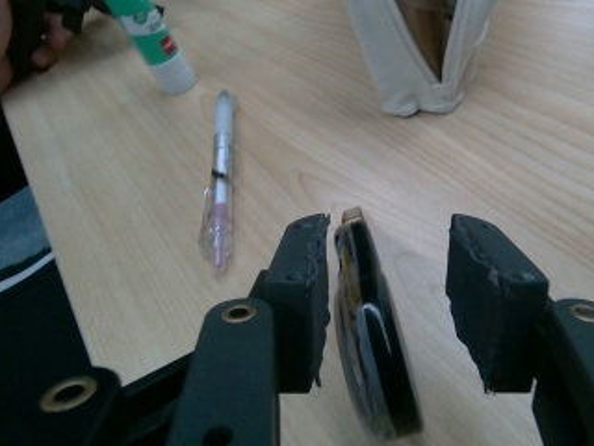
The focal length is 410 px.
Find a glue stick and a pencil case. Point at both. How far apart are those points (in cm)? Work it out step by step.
Glue stick: pixel (171, 67), depth ≈ 28.5 cm
Pencil case: pixel (420, 36), depth ≈ 18.9 cm
Offset across the image ≈ 16.3 cm
Depth offset = 28.5 − 18.9 = 9.6 cm
Total distance = √(offset across the image² + depth offset²) = √(16.3² + 9.6²) = 18.9 cm
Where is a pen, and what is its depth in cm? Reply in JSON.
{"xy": [216, 242], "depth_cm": 19.2}
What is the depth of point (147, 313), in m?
0.183
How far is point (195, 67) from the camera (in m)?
0.321
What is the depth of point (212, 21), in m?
0.370
